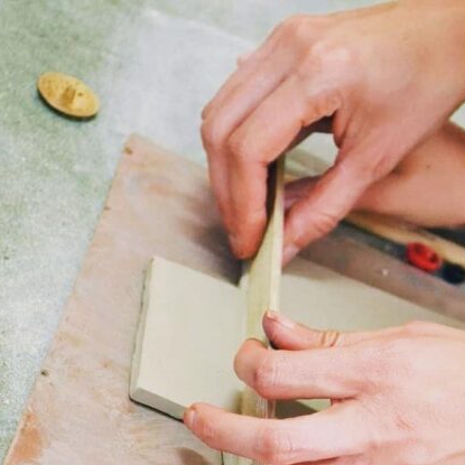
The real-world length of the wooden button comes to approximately 33 millimetres.
